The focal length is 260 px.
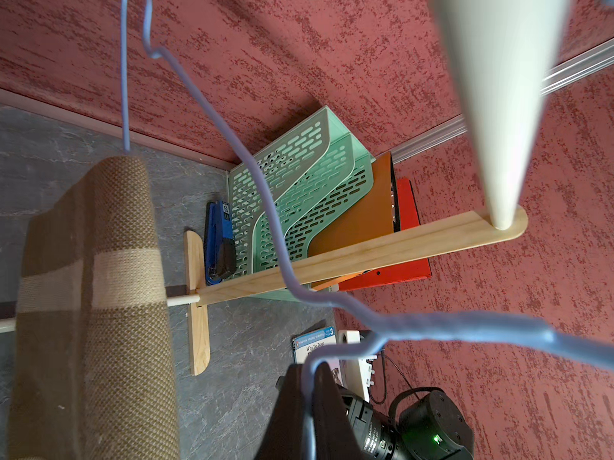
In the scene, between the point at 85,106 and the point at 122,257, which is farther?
the point at 85,106

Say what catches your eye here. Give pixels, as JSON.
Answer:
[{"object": "thin blue hanger", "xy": [462, 328]}]

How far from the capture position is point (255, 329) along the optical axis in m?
0.541

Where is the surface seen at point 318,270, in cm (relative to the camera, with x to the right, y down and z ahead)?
(1.3, 4.2, 29.2)

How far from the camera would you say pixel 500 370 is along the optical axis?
58.4 cm

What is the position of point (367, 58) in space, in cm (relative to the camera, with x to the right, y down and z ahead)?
(9.7, -25.7, 41.1)

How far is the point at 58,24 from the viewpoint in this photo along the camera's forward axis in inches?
11.37

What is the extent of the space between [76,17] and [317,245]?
48.2 cm

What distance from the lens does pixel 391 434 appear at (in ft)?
1.094

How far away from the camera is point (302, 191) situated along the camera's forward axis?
0.537 meters

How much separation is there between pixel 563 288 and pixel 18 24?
0.937m

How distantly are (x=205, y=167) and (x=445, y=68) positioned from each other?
49.8 cm

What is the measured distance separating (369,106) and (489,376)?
0.634 m

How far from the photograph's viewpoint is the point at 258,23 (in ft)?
1.071

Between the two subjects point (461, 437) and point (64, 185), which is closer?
point (461, 437)

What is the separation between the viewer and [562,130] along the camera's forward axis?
54.4 cm

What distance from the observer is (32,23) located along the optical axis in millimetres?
282

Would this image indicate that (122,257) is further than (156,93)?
No
